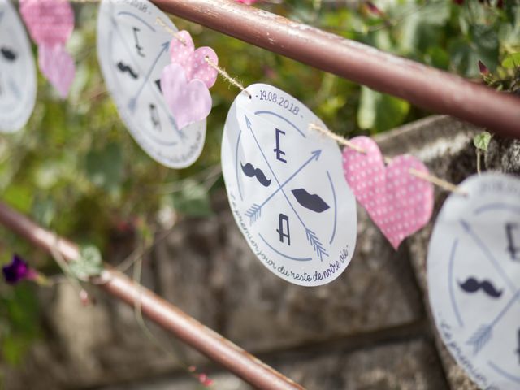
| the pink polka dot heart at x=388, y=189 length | 2.0 inches. |
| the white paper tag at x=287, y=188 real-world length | 4.0 inches. |
